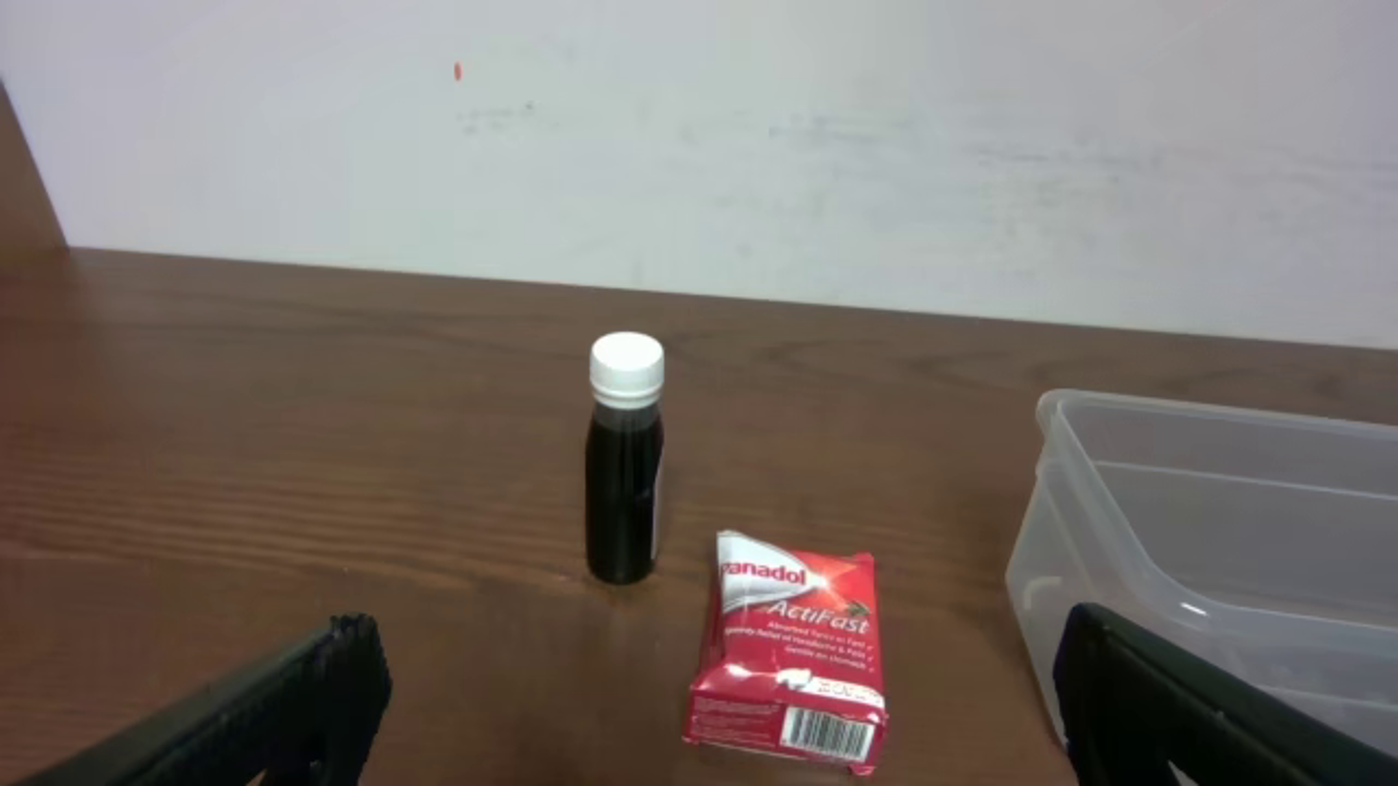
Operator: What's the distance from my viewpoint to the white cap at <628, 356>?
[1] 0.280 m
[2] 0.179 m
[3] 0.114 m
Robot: 1
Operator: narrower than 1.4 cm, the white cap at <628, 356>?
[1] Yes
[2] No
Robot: 2
